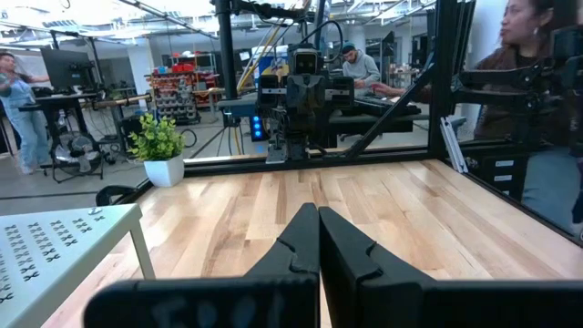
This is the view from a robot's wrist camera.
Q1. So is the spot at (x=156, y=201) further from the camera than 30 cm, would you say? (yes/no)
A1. yes

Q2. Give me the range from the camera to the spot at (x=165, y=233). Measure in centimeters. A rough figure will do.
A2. about 50 cm

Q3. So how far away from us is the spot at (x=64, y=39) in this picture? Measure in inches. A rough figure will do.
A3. about 157 in

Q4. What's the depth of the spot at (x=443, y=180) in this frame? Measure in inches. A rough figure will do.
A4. about 24 in

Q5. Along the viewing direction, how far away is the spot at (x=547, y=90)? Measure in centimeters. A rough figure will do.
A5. about 71 cm

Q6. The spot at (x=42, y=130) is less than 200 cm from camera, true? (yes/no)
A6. no

